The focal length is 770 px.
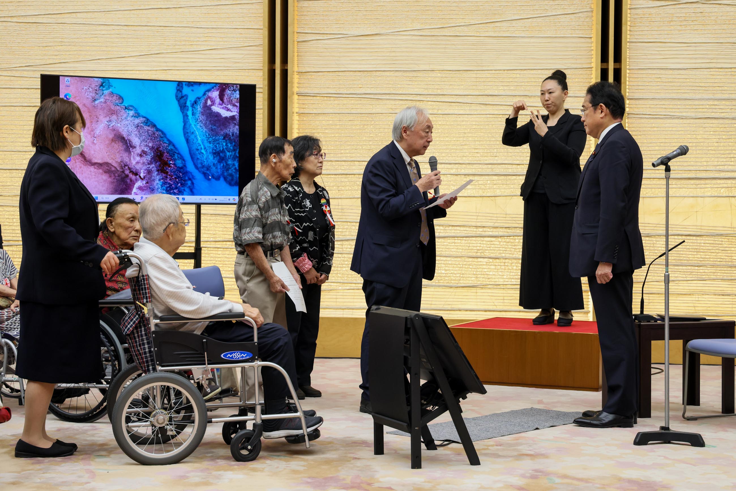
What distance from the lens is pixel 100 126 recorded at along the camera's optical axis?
4.48 metres

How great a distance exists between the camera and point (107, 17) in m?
6.14

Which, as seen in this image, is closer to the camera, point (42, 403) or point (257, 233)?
point (42, 403)

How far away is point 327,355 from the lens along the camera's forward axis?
603 centimetres

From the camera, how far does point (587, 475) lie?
2.84m

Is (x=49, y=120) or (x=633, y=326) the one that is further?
(x=633, y=326)

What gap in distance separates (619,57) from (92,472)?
4.83 meters

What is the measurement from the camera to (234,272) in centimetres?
416

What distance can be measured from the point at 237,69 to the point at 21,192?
3.24 metres

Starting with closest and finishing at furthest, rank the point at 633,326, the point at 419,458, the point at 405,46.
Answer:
the point at 419,458
the point at 633,326
the point at 405,46

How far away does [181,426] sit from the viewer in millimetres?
3135

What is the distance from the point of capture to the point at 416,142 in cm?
396

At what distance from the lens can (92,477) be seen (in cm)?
279

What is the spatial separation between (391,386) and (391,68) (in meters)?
3.64

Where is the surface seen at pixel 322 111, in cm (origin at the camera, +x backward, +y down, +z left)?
(-616, -106, 36)

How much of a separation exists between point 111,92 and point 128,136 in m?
0.27

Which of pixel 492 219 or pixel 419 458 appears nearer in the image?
pixel 419 458

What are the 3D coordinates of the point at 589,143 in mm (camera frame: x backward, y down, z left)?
(-6020, -794, -1723)

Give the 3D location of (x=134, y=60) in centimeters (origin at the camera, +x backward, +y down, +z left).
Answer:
(-614, -147, 185)

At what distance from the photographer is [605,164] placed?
12.0ft

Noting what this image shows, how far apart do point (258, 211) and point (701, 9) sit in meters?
3.91

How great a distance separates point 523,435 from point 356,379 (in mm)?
1780

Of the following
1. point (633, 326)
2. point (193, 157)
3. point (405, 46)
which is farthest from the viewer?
point (405, 46)
